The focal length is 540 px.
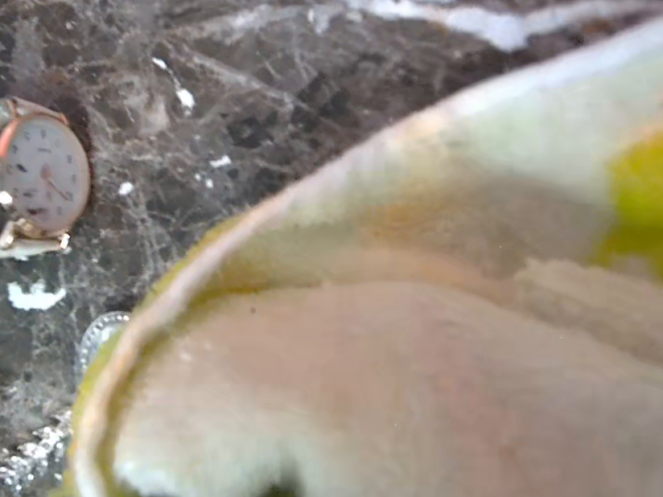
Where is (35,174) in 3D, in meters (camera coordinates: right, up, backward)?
(-0.075, 0.017, -0.124)

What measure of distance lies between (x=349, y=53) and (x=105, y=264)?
82mm

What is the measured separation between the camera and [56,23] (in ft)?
0.471

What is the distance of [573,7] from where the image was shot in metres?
0.125

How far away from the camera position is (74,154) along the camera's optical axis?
137 mm

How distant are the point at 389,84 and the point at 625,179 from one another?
4.7 cm

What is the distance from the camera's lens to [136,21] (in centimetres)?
13.9

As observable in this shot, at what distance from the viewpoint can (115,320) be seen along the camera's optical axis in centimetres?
14.2

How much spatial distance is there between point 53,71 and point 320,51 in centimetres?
8.0

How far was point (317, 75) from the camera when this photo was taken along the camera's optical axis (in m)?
0.133

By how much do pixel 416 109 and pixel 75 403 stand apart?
11.5cm

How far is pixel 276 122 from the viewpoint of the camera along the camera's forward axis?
0.134 m

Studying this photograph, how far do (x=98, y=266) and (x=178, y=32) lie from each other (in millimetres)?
65

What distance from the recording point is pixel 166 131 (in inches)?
5.45

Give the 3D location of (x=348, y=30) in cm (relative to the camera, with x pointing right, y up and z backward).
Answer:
(0.3, 4.9, -13.1)

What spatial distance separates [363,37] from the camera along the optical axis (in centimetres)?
13.1

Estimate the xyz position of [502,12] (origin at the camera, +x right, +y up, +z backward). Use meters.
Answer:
(0.035, 0.048, -0.127)

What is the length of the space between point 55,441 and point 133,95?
95 millimetres
